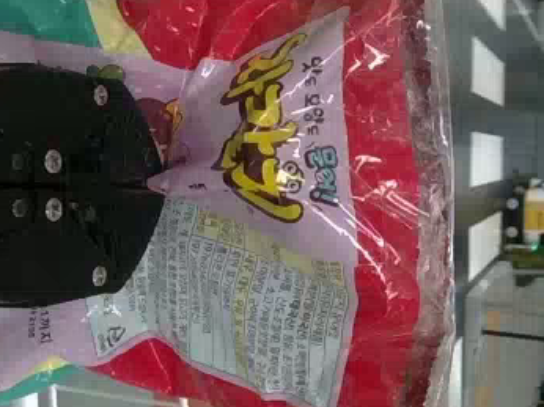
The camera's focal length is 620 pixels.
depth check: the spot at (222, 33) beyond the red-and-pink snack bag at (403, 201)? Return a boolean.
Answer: true
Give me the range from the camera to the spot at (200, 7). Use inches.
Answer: approximately 8.2 inches
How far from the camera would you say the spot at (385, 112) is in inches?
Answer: approximately 6.6 inches
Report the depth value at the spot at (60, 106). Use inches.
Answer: approximately 5.8 inches
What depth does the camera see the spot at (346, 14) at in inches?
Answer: approximately 6.8 inches
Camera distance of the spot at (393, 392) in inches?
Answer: approximately 6.6 inches
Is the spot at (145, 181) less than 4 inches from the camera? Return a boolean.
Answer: false
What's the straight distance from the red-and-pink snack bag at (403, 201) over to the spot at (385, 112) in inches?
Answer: approximately 1.0 inches
